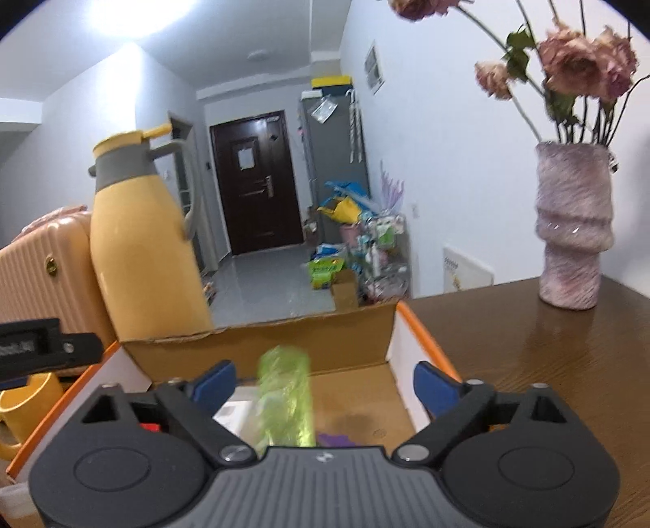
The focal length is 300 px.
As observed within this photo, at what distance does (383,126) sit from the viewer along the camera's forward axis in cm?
190.0

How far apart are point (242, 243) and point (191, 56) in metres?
2.892

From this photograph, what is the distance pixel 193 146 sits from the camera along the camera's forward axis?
11.288 ft

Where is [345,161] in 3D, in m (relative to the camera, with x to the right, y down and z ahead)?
(0.182, -1.242, 2.671)

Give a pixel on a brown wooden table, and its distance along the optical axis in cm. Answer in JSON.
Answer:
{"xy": [528, 345], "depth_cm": 29.7}

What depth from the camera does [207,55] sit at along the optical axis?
8.134 feet

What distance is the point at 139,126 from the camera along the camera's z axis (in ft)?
6.717

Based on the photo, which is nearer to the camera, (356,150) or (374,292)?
(374,292)

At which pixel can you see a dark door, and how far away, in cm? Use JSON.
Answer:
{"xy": [256, 183], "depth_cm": 423.3}

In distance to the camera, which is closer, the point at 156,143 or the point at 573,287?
the point at 573,287

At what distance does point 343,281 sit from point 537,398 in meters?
2.019

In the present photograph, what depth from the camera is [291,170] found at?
13.771 ft

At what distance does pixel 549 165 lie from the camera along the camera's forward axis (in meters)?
0.306

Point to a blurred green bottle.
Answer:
(286,395)

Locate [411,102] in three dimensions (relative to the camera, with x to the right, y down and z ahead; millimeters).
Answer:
(447, -1000, 1309)

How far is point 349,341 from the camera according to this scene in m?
0.308

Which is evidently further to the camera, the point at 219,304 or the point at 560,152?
the point at 219,304

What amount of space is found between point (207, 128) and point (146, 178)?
4.629 m

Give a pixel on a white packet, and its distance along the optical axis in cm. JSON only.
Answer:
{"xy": [234, 414], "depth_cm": 16.9}

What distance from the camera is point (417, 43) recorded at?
994 millimetres

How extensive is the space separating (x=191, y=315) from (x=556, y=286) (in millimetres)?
515
